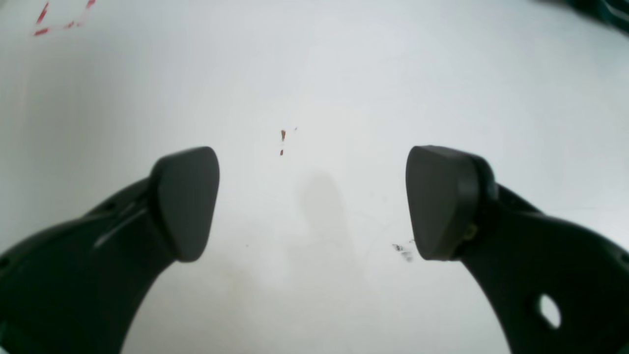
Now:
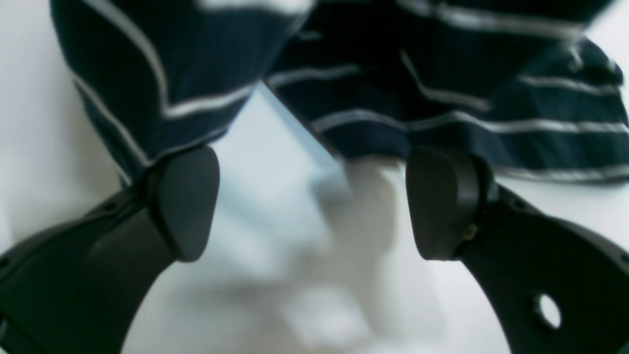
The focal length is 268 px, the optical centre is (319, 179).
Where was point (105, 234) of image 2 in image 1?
on the gripper
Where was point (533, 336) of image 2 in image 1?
on the gripper
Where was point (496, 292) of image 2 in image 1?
on the gripper
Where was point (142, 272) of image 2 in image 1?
on the gripper
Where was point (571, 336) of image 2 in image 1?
on the gripper
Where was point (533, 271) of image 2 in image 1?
on the gripper
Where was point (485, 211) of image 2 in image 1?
on the gripper
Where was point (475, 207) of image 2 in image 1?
on the gripper
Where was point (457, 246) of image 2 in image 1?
on the gripper
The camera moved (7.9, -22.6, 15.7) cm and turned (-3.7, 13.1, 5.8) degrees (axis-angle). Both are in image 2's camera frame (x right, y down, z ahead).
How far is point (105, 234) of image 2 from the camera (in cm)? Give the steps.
In image 1: it moves with the camera, so can't triangulate
Estimated depth ≈ 5.7 cm
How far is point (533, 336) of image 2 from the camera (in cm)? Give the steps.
In image 1: it moves with the camera, so can't triangulate
Estimated depth ≈ 5.8 cm
